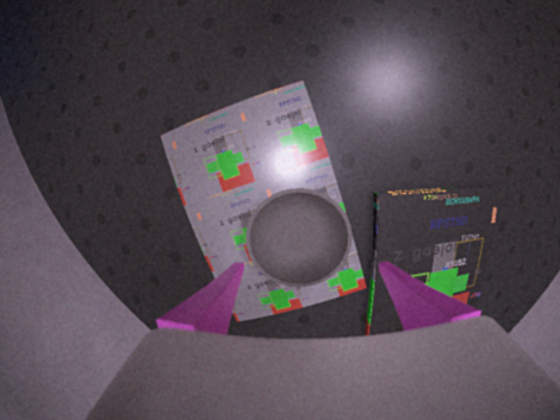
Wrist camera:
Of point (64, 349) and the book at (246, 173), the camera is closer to the book at (246, 173).
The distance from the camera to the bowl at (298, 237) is 210 millimetres.
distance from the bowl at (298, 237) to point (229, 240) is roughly 60 millimetres
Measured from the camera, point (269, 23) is 180 millimetres away.
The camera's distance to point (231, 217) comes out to 214 millimetres.
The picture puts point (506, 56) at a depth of 163 millimetres.
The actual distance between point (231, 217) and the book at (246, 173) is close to 40 millimetres.
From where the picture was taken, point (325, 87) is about 192 millimetres away.
